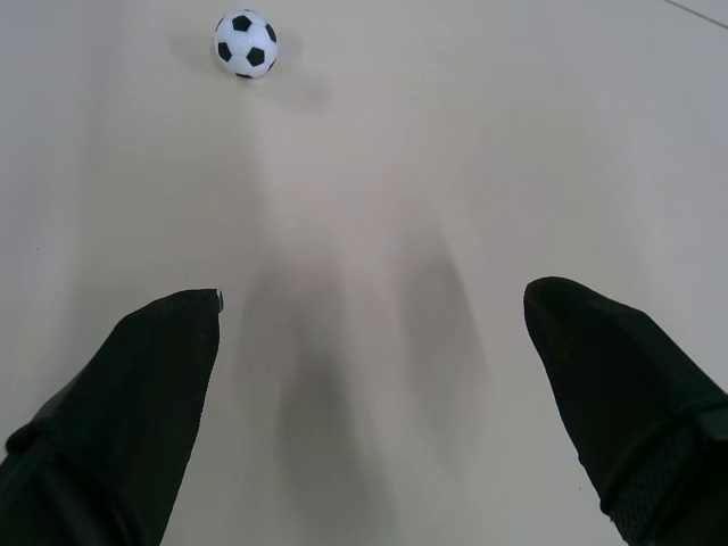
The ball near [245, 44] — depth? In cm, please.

15.0 cm

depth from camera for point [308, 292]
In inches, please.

5.2 in

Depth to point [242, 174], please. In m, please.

0.147 m

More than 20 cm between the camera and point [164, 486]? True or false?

false

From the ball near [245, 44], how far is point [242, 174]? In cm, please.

4.5 cm

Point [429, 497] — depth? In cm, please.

11.1 cm

